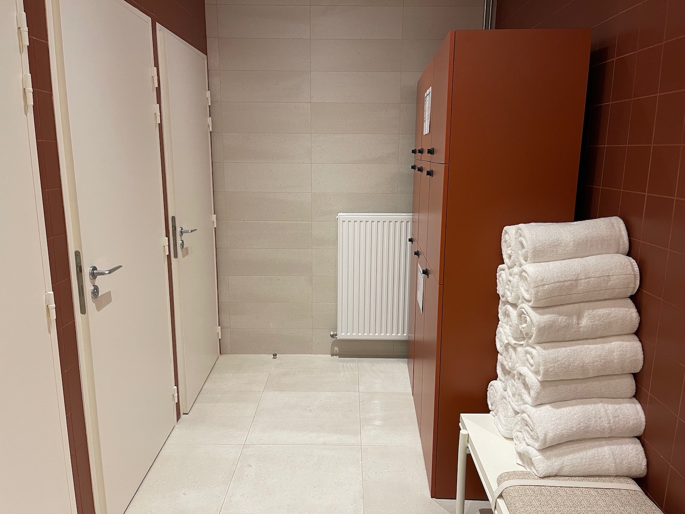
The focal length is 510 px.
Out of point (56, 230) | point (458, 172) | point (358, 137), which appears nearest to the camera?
point (56, 230)

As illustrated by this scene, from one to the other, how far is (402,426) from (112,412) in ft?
5.07

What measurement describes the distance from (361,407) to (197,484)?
1077 mm

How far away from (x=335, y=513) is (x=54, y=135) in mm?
1830

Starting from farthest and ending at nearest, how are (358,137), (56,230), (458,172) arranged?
1. (358,137)
2. (458,172)
3. (56,230)

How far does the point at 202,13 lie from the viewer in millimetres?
3297

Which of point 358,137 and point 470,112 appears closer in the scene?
point 470,112

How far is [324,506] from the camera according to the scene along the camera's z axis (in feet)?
7.35

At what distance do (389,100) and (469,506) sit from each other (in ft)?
8.08

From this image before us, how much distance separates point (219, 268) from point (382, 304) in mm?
1194

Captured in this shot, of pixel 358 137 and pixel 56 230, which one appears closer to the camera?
pixel 56 230

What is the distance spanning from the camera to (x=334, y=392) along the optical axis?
10.8ft

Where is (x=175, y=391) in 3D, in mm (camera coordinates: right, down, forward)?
(-920, 740, 2809)

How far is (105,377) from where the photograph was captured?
78.5 inches

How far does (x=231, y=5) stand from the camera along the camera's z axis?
333 centimetres

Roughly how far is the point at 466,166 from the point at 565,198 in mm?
404

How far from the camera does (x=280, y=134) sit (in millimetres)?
3486

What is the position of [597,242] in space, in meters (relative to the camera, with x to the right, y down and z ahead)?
(0.87, -0.05, 1.75)

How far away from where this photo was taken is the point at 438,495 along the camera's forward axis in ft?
7.52

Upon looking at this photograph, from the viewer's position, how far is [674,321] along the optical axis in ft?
4.99

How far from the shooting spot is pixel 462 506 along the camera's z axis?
2.01m

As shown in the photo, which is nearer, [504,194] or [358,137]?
[504,194]

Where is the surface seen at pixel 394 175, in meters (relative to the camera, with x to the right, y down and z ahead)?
(0.36, -0.56, 3.52)
